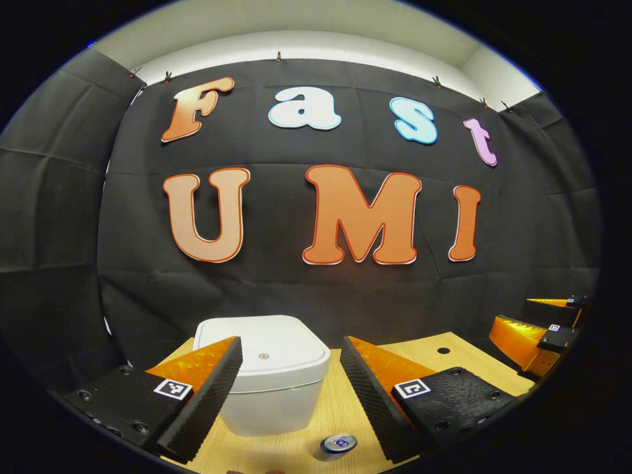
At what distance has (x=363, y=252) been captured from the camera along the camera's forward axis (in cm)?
63.4

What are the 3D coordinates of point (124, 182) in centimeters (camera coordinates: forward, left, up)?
(50.5, 68.1, 24.3)

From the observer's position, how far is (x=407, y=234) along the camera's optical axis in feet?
2.107

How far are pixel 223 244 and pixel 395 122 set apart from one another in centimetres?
75.8

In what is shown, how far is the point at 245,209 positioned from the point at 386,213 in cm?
43.1

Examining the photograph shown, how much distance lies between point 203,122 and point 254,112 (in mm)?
191

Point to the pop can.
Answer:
(338,444)

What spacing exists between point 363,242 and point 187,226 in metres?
0.562

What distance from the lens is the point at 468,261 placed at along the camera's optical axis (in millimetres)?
694

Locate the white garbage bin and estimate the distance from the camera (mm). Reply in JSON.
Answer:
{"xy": [268, 375], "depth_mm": 226}

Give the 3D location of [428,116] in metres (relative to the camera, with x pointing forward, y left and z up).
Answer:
(0.617, -0.468, 0.536)

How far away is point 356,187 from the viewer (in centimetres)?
61.3

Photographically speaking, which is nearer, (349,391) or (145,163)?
(349,391)

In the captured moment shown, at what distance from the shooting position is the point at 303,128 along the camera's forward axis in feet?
1.953

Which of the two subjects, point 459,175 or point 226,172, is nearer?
point 226,172

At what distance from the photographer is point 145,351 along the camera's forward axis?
55.8 cm

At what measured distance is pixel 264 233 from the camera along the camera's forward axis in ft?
1.996

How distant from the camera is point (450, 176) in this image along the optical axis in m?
0.646

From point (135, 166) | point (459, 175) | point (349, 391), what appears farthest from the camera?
point (459, 175)

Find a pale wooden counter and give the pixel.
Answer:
(288, 453)
